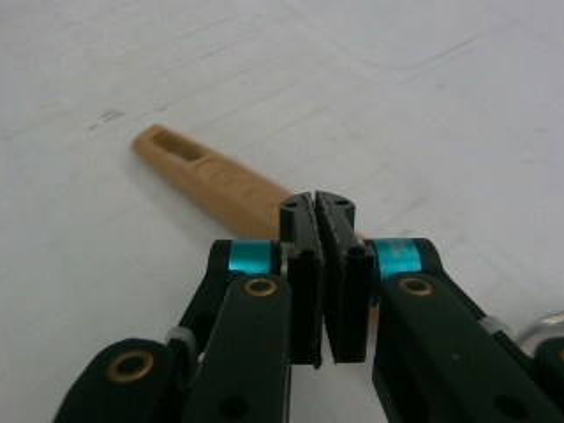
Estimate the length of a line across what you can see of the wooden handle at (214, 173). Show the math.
Real span ≈ 2.1 cm
Edges: (197, 204), (224, 156)
Span in pixels = sqrt((224 - 197)^2 + (204 - 156)^2) = 55 px
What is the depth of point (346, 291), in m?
0.08
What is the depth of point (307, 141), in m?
0.16
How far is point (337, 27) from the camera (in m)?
0.20
